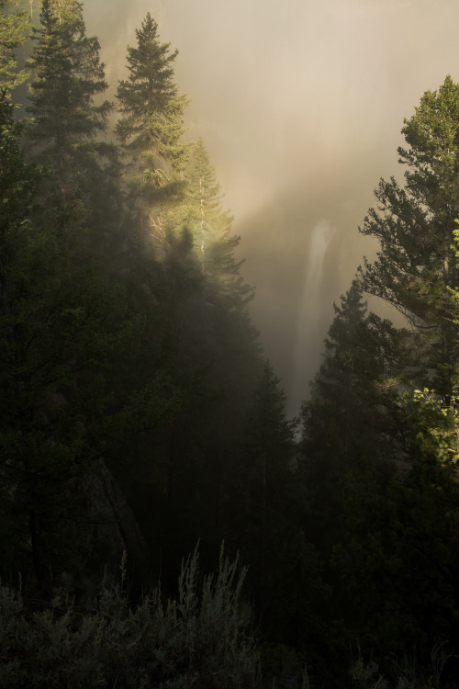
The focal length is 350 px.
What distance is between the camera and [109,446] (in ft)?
24.7

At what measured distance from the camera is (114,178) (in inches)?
1172

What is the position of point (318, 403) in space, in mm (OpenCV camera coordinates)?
(6972, 4660, 27219)

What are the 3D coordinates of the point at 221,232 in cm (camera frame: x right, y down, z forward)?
(-71, -1009, 3130)

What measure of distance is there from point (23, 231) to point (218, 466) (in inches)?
735

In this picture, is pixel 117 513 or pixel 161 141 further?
pixel 161 141

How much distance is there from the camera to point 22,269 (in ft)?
22.2

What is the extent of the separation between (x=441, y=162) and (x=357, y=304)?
1592 centimetres

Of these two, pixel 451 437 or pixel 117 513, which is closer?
pixel 451 437

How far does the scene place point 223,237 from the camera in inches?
1166

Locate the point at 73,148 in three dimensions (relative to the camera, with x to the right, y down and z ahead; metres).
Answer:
(-8.82, -11.10, 19.59)

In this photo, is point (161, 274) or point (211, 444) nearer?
point (161, 274)

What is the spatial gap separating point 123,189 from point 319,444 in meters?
29.8

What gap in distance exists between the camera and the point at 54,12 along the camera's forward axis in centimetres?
2455

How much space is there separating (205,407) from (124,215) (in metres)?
19.5

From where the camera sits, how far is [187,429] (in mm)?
17328

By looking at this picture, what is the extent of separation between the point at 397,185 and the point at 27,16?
2420 cm

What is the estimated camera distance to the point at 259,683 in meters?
3.04

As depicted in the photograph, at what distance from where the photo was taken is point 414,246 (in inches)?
461

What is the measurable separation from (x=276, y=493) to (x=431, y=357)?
10.8 metres

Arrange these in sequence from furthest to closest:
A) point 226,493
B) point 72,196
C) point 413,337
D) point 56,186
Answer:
point 226,493, point 72,196, point 413,337, point 56,186

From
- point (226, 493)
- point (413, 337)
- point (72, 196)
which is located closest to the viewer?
point (413, 337)

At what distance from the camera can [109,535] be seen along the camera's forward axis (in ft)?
37.9
